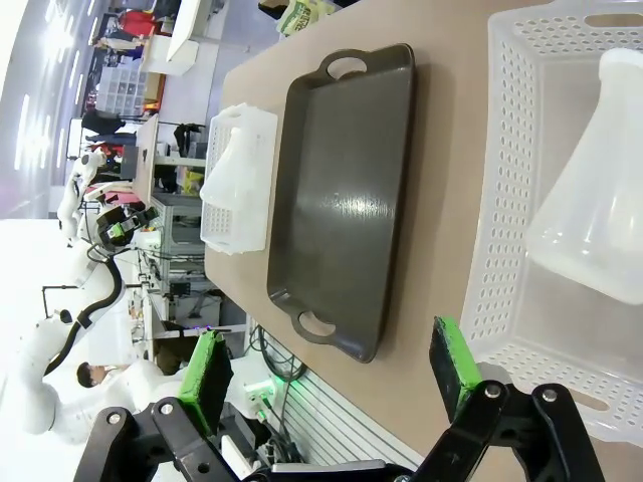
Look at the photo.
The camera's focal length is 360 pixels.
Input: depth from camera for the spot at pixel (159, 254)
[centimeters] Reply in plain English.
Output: It's roughly 227.8 cm from the lens.
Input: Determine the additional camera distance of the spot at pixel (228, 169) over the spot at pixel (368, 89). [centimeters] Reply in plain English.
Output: Roughly 24.9 cm.
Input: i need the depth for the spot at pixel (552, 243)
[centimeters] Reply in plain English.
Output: It's roughly 21.4 cm from the lens.
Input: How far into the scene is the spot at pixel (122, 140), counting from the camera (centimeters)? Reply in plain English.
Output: 348.3 cm or so.
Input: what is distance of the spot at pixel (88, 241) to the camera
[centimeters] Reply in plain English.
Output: Maybe 71.8 cm.
